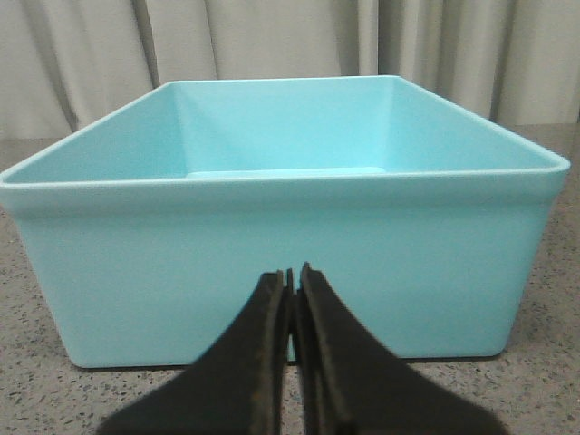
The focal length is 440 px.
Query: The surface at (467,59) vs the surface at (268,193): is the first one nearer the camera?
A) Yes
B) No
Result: B)
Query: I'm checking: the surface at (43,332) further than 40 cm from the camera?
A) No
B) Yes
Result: A)
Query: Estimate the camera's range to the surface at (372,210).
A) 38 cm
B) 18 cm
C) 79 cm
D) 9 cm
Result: B)
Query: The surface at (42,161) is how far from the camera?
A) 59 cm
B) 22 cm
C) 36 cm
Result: B)
